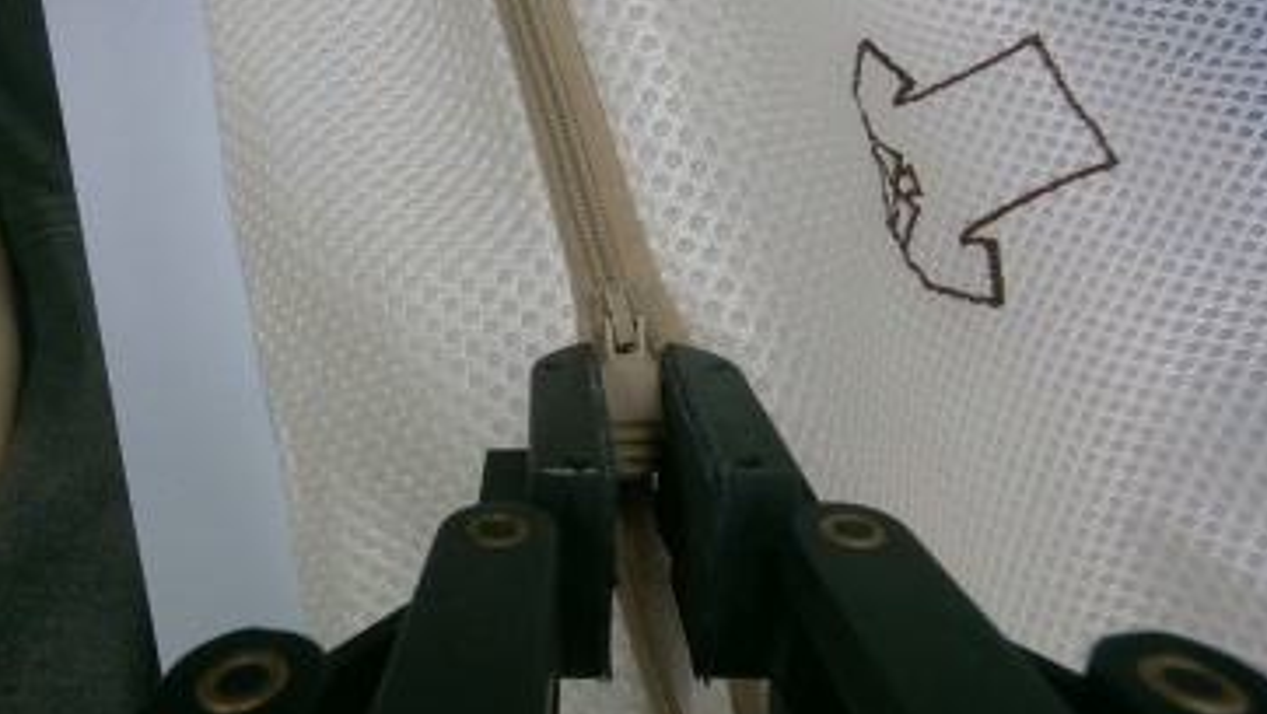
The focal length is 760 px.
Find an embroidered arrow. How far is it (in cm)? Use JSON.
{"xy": [981, 141], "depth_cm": 16.6}
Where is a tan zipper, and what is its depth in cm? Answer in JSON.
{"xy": [628, 316], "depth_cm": 9.7}
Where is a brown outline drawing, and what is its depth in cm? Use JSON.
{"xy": [911, 92], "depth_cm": 17.0}
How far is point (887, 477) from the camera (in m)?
0.14
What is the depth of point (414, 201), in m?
0.13
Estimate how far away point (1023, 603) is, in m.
0.14
